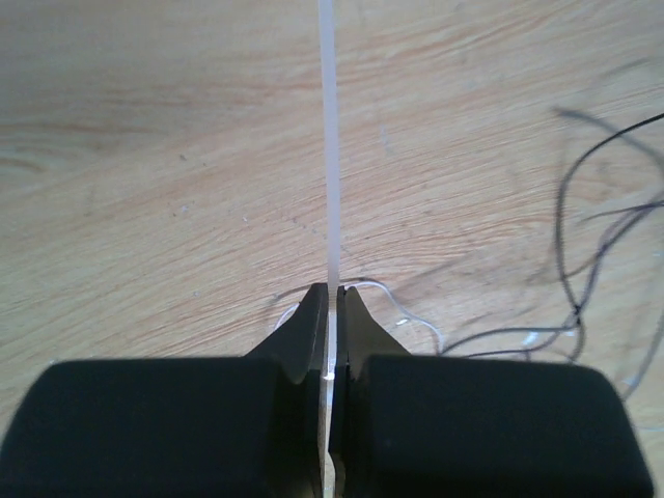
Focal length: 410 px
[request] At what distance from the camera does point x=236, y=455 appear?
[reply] Seen from the camera, point x=236, y=455 lies at a depth of 0.029 m.
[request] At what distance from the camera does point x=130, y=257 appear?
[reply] Seen from the camera, point x=130, y=257 lies at a depth of 0.219 m.
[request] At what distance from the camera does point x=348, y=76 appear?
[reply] Seen from the camera, point x=348, y=76 lies at a depth of 0.226 m.
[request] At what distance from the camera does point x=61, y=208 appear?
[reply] Seen from the camera, point x=61, y=208 lies at a depth of 0.206 m.
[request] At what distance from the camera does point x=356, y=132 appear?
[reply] Seen from the camera, point x=356, y=132 lies at a depth of 0.234 m.
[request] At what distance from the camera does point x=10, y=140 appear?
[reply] Seen from the camera, point x=10, y=140 lies at a depth of 0.194 m.
